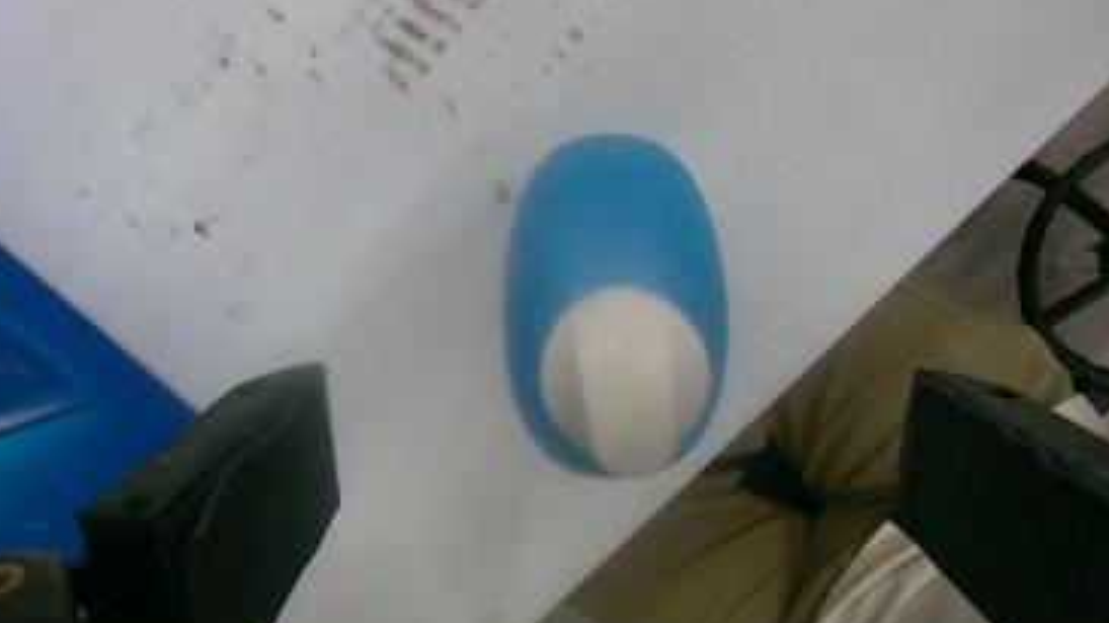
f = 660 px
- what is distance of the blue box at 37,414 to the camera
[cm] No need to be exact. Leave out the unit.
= 26
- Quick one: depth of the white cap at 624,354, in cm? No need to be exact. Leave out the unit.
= 12
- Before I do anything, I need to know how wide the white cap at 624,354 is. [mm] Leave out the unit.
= 31
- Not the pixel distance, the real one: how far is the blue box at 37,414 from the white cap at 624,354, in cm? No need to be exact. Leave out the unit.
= 26
